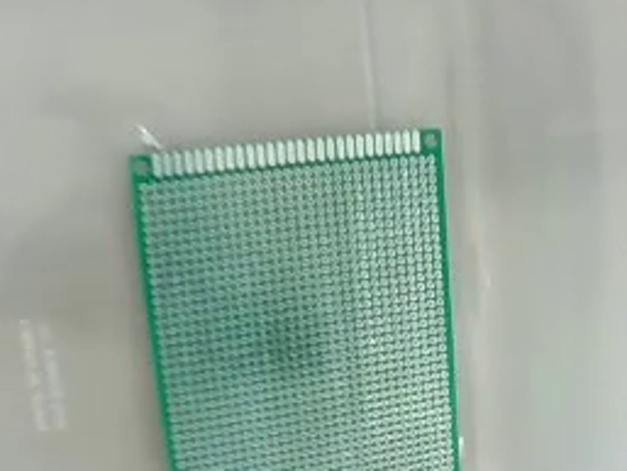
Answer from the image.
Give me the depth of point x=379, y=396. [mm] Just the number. 231
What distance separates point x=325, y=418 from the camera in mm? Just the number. 228
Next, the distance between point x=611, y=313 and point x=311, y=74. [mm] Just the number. 113
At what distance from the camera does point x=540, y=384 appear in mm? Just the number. 246
